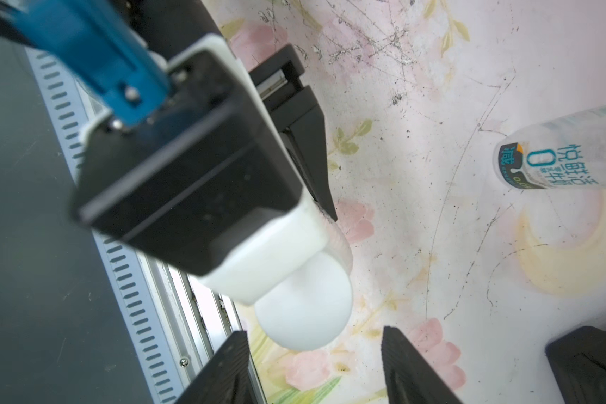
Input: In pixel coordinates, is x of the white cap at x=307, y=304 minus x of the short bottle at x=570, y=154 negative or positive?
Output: Negative.
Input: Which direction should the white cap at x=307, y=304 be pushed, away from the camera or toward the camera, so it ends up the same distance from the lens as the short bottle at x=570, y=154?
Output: Away from the camera.
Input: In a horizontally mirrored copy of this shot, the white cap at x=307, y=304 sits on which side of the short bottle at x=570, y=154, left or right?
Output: Right.
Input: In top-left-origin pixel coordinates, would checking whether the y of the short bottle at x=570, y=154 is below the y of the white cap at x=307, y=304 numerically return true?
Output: Yes.
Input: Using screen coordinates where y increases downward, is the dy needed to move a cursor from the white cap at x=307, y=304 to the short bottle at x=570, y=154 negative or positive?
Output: Negative.
